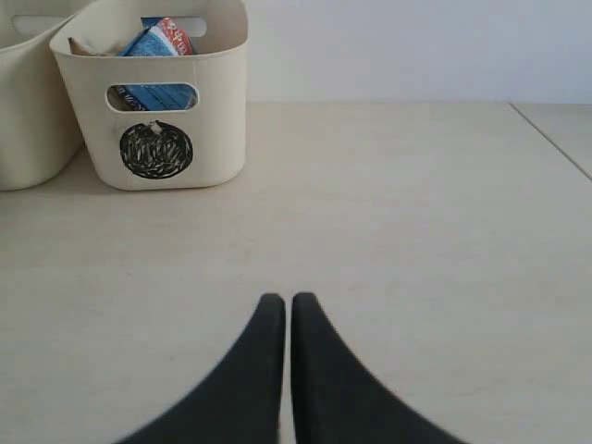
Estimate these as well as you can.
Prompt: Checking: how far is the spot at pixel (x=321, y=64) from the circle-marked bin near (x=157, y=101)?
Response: About 285 millimeters.

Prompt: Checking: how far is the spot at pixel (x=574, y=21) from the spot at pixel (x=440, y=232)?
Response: About 389 millimeters.

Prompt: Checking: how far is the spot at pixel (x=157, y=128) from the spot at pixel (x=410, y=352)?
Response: About 289 millimeters.

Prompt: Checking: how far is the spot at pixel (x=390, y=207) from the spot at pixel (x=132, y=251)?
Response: About 247 millimeters.

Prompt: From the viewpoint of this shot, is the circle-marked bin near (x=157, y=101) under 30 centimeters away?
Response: No.

